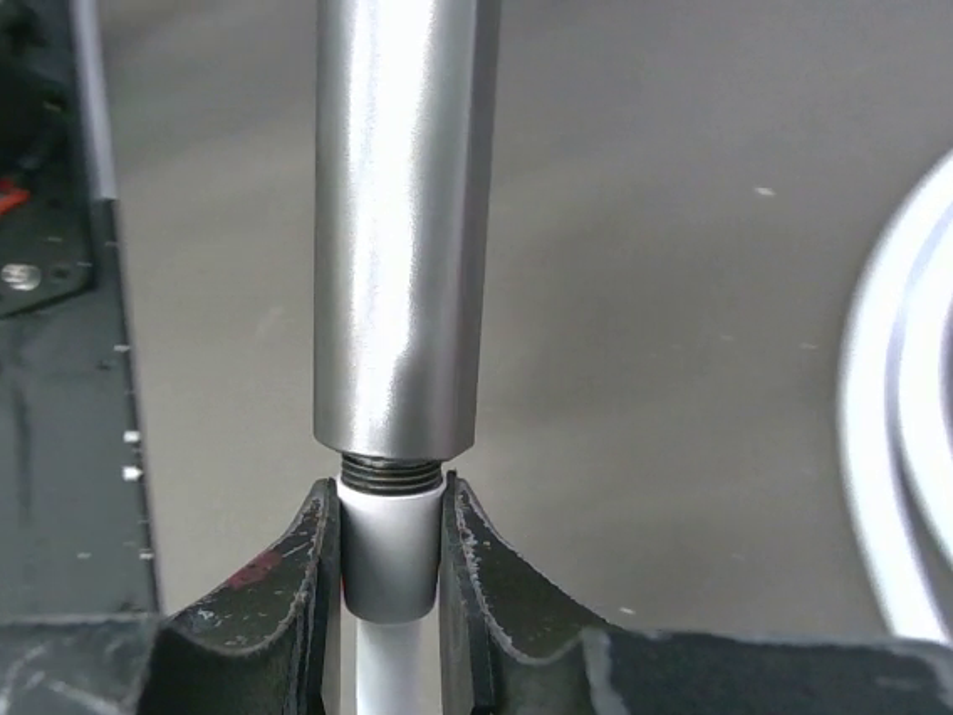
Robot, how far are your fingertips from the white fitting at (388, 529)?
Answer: 1.1 inches.
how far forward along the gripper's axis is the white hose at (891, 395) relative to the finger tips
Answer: 2.5 inches.
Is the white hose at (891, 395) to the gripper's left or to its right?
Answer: Right.
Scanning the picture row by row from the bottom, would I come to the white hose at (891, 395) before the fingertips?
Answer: No.
